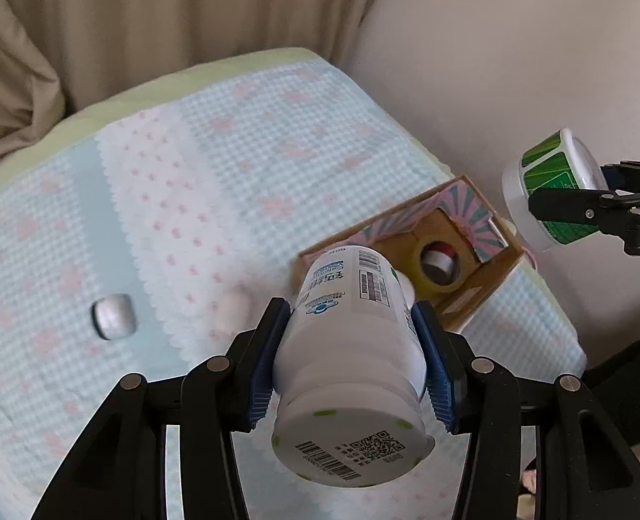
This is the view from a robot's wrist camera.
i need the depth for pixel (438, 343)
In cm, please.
approx. 8.7 centimetres
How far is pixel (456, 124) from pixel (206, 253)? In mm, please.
approx. 655 millimetres
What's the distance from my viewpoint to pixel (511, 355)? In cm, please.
approx. 43.0 centimetres
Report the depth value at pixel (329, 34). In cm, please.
approx. 72.7 centimetres
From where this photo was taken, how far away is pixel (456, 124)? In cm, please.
approx. 67.0 centimetres
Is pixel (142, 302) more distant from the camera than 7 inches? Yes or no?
yes
